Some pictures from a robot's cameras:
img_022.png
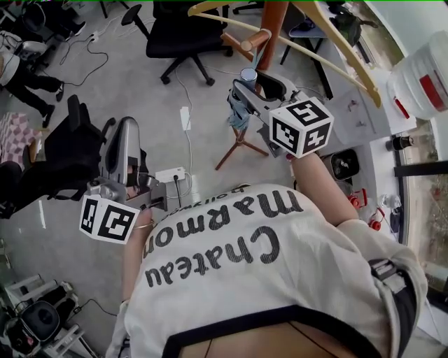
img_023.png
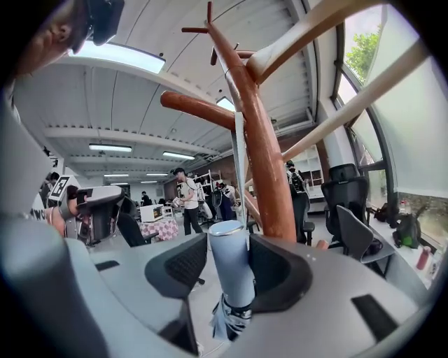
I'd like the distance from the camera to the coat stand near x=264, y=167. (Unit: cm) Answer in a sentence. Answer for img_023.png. Its depth is about 9 centimetres.
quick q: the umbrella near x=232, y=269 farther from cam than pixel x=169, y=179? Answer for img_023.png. no
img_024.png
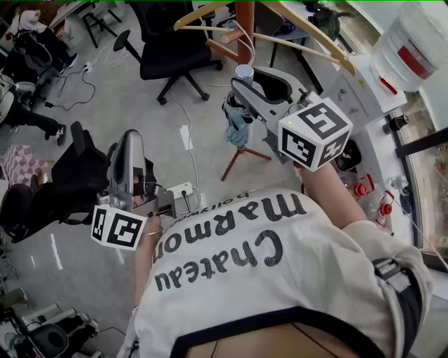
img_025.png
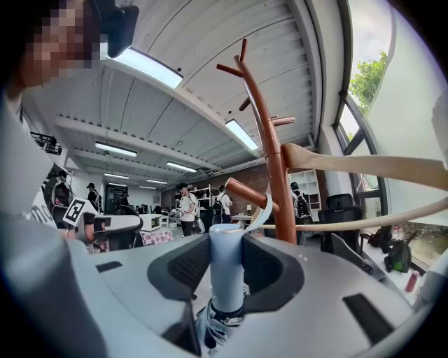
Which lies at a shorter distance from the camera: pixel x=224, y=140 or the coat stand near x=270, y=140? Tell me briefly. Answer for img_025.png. Going with the coat stand near x=270, y=140.
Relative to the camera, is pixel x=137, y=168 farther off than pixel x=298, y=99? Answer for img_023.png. yes
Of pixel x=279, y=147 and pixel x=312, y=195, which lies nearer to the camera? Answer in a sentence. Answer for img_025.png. Pixel x=279, y=147 is nearer the lens.
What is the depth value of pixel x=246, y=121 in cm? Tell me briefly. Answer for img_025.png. 220 centimetres or so.
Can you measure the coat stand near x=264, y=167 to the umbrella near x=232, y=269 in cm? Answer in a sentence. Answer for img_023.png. It comes to 10 centimetres.
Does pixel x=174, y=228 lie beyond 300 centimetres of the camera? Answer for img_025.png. yes
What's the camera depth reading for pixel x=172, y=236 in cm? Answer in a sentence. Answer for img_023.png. I'd estimate 167 centimetres.
